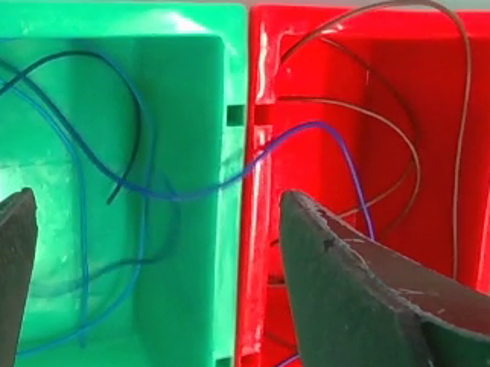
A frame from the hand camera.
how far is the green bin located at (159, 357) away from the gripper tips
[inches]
5.0
